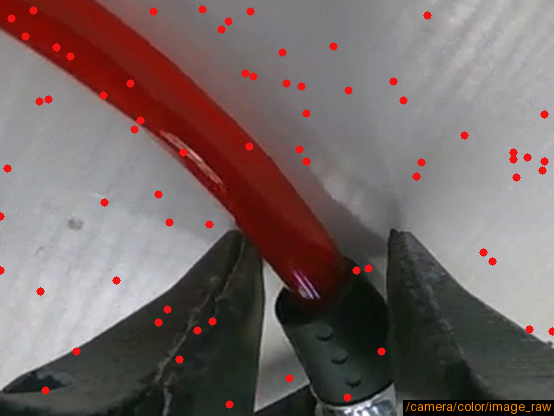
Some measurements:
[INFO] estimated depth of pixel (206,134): 12.8 cm
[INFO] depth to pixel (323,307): 13.8 cm
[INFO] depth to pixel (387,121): 13.5 cm
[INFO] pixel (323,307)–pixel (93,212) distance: 5.0 cm
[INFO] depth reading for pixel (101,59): 12.1 cm
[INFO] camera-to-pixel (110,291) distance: 15.9 cm
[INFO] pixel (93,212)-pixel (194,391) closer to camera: Pixel (194,391)
